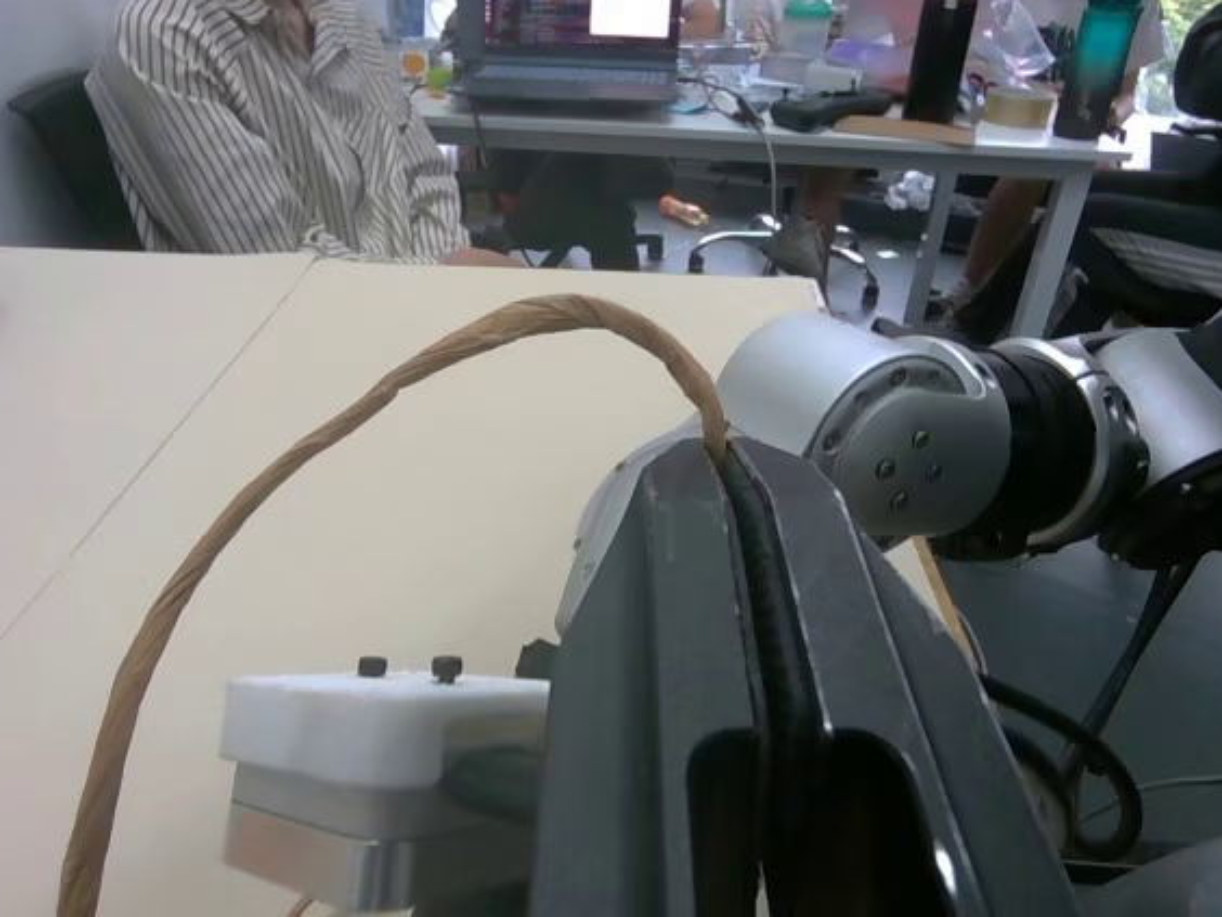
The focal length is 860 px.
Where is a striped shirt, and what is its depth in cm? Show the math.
Location: (289, 105)
Opposite edges: (87, 85), (405, 98)
Span in pixels = √((405 − 87)² + (98 − 85)²) = 318 px
Physical span ≈ 32.4 cm
Depth = focal length × physical span ÷ span in pixels = 860 × 32.4 ÷ 318 = 87.6 cm
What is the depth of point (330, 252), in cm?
86.5
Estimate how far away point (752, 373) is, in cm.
23.6
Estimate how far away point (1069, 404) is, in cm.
26.0
